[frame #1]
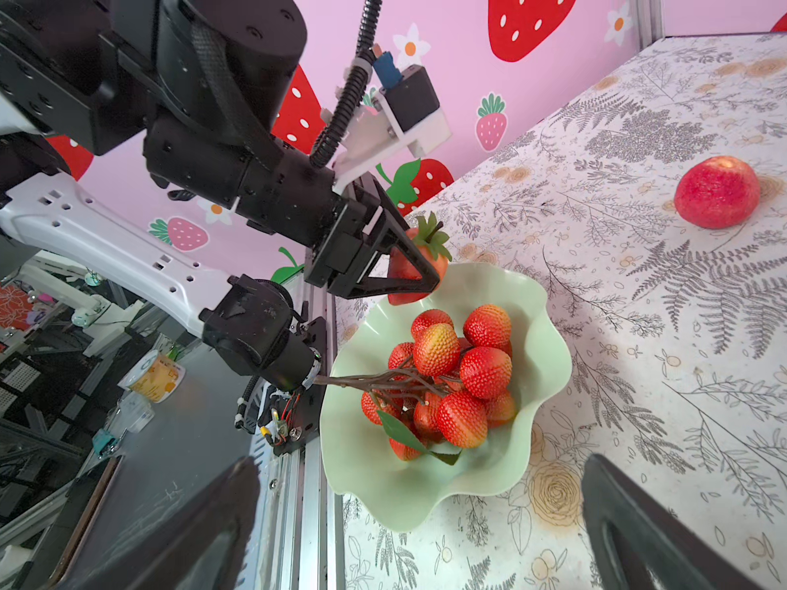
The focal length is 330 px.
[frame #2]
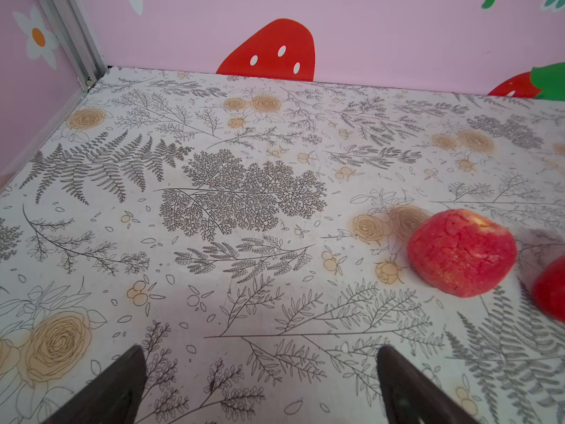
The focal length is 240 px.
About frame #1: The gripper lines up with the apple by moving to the right.
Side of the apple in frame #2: right.
